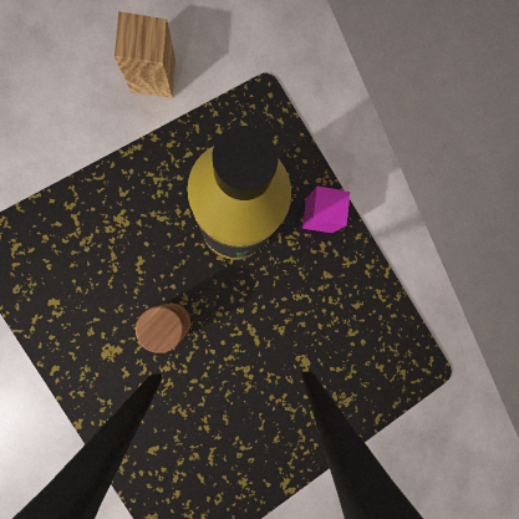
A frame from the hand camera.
1. Are you pointing at the bottle closely enough that the miss is under 4.4 cm? (yes/no)
No.
2. Forward gap along the gripper's pointing direction between gripper tips and the cube near 326,209?
11.3 cm.
3. The gripper must shift which way to line up with the cylinder, left or right?
Left.
4. The cube near 146,54 — depth?
20.5 cm.
